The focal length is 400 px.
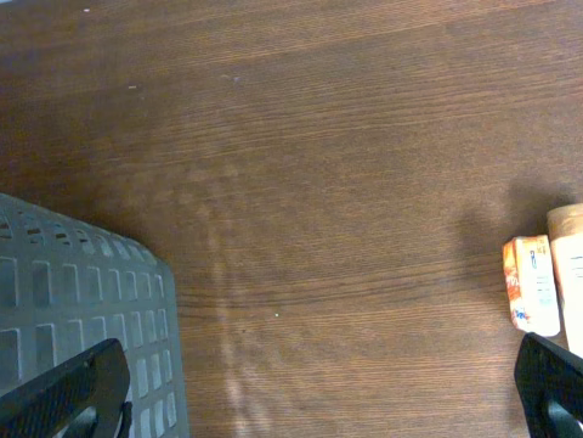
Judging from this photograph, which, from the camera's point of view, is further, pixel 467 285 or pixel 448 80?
pixel 448 80

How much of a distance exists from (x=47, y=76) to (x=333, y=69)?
0.356 m

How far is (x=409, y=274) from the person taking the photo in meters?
0.363

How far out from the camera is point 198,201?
0.430 m

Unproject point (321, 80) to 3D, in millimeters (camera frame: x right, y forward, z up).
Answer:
(32, 417, 146)

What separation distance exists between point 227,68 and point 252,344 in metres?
0.298

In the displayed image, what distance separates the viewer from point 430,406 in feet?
1.117

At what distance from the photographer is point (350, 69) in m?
0.411

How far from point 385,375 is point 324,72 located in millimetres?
310

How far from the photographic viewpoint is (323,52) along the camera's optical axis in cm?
42.2

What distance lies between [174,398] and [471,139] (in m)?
0.367

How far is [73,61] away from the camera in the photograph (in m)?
0.502

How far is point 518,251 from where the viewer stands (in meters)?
0.300

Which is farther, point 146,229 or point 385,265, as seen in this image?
point 146,229

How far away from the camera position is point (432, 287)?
356 mm

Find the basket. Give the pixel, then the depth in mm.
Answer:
(44, 292), 229 mm

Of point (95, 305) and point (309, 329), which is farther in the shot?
point (309, 329)

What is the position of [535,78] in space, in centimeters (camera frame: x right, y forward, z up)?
(23.7, 36.2, 13.7)
